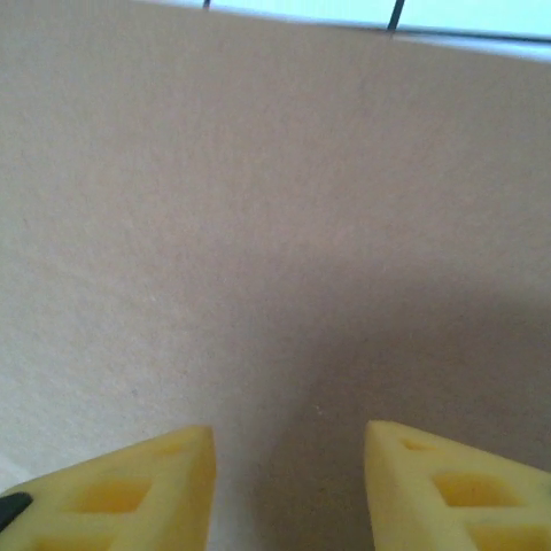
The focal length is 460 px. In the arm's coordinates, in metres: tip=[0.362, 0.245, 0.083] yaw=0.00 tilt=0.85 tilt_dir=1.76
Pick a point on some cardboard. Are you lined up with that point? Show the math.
Cardboard: at (278, 234)
Spot straight below the gripper: (333, 450)
Error right in the image ≈ -0.018 m
Error up in the image ≈ 0.084 m
Image right, in the arm's axes = (cos(yaw), sin(yaw)) = (cos(0.00), sin(0.00)) = (1.000, 0.000)
Image up, in the arm's axes = (-sin(yaw), cos(yaw)) = (0.000, 1.000)
Move = error right × image right + error up × image up = -0.018 × (1.000, 0.000) + 0.084 × (0.000, 1.000) = (-0.018, 0.084) m
New position = tip + move = (0.362, 0.245) + (-0.018, 0.084) = (0.344, 0.329) m
Length of the move = √((-0.018)² + 0.084²) = 0.086 m
Lined up (within 0.02 m)? 0.086 ≥ 0.02, so no
